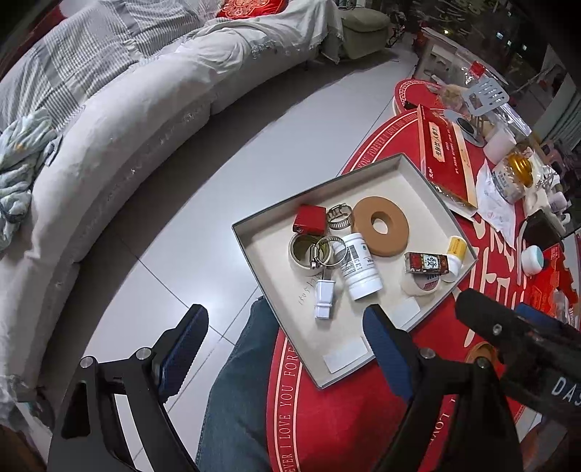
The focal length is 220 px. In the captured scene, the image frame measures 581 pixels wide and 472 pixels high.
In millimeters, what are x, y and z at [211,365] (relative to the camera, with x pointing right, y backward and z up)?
(-241, -628, -381)

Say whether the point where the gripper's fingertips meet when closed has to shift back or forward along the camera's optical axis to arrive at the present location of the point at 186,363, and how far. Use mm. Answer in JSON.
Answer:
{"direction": "back", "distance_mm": 50}

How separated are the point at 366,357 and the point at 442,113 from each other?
639 millimetres

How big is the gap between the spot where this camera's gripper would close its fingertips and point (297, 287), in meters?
0.131

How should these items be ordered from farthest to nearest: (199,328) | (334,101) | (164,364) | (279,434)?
(334,101), (279,434), (199,328), (164,364)

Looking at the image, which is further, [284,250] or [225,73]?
[225,73]

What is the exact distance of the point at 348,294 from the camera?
0.256m

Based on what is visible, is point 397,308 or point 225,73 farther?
point 225,73

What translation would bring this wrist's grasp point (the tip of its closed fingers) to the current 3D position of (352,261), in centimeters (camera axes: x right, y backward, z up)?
(7.2, -10.0, 2.1)

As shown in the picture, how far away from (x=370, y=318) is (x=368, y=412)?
205mm

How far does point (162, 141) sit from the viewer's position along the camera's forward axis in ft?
1.940

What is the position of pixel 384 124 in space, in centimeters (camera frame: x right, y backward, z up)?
(20.3, -37.3, 25.3)

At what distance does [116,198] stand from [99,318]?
1.628 ft

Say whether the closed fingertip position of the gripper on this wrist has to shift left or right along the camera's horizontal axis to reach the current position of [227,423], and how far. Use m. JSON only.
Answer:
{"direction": "left", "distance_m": 0.073}

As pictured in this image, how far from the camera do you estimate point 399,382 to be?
0.065 m

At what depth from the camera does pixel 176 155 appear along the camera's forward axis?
87.4cm

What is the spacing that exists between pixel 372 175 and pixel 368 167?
0.028m

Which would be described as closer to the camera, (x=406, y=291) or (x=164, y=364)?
(x=164, y=364)

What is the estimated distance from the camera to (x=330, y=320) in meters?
0.246

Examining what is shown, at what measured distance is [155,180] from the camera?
2.730 feet

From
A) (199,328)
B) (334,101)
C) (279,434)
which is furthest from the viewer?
(334,101)

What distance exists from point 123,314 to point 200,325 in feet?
2.676

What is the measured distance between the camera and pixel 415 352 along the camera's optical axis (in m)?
0.070

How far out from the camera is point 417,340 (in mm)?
237

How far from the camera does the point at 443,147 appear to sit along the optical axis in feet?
1.082

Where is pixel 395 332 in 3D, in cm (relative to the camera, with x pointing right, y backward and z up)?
(4.8, -8.4, -3.7)
